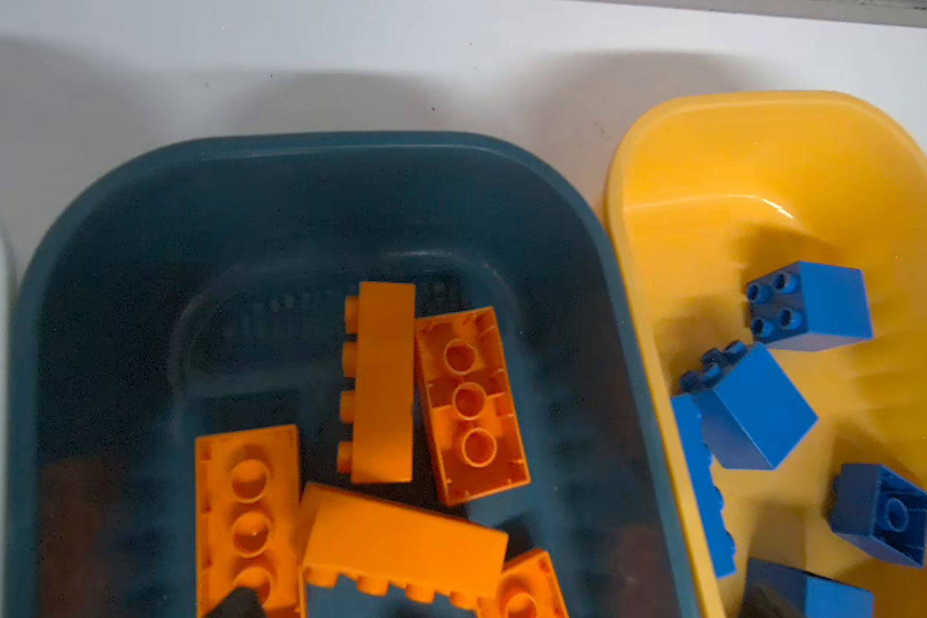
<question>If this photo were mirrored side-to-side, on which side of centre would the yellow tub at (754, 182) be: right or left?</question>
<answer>left</answer>
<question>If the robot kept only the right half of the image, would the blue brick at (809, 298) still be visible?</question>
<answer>yes</answer>
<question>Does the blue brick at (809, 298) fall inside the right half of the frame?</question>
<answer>yes</answer>
